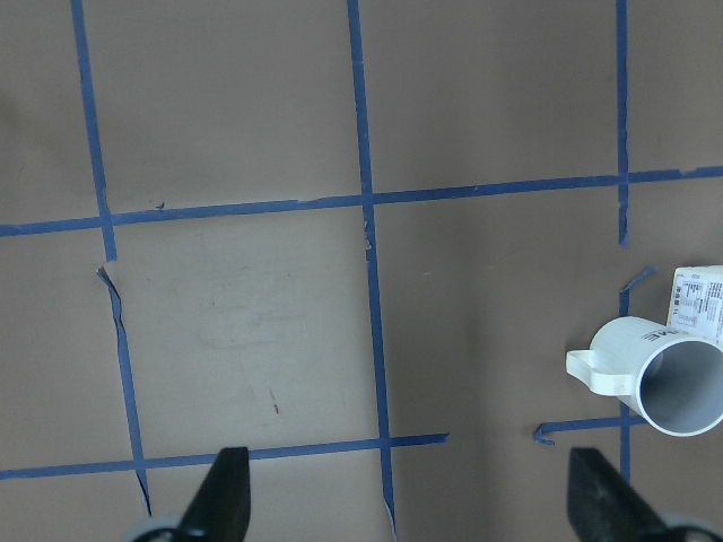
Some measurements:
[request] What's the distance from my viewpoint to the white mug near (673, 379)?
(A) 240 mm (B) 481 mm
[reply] B
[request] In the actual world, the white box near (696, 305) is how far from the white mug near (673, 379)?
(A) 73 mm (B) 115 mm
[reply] A
